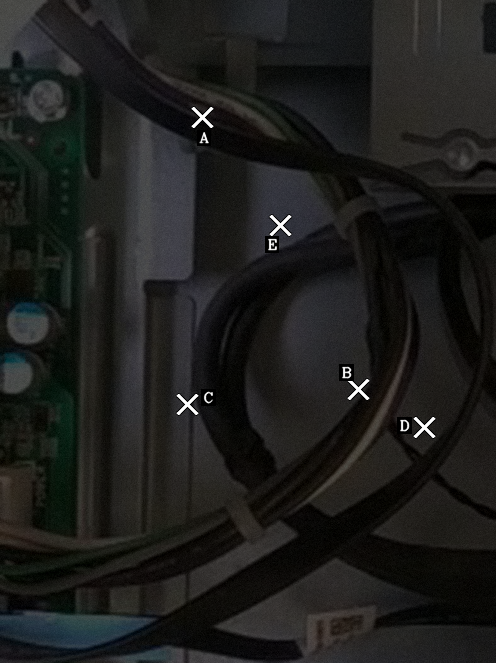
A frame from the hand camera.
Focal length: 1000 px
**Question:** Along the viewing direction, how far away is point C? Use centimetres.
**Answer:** 20.1 centimeters

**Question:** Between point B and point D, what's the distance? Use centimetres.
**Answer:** 1.5 centimeters

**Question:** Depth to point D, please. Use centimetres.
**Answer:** 19.9 centimeters

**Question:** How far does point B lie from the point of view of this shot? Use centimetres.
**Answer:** 20.1 centimeters

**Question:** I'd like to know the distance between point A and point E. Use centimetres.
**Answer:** 6.0 centimeters

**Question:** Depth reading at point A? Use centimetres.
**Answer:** 14.6 centimeters

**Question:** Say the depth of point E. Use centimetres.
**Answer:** 20.4 centimeters

